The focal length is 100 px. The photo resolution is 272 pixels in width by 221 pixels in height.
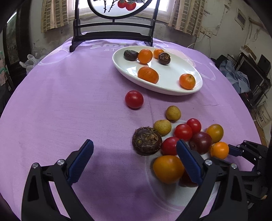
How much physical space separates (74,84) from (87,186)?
0.659 ft

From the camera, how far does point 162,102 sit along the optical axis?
20.5 cm

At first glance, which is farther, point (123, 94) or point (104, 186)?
point (123, 94)

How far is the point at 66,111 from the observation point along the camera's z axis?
159 mm

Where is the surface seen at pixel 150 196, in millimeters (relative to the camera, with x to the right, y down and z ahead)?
(20, 110, 102)

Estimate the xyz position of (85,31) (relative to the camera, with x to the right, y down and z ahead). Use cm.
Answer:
(-49.9, -82.1, 74.3)

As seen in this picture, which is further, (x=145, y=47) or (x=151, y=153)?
(x=145, y=47)

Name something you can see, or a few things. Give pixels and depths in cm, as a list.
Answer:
- rough brown bulb (146, 141): 13.3 cm

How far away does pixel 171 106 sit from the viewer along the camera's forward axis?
6.94 inches

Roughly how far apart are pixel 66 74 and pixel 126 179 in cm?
27.1

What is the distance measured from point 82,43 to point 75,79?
329 mm

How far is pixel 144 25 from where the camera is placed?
0.328 meters

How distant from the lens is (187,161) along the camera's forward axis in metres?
0.080

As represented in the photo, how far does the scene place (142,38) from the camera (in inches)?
14.98

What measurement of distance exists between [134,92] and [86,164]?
131 millimetres

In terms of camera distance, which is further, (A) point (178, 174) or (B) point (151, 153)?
(B) point (151, 153)

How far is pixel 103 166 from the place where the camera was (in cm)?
12.1

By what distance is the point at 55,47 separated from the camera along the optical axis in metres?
0.763
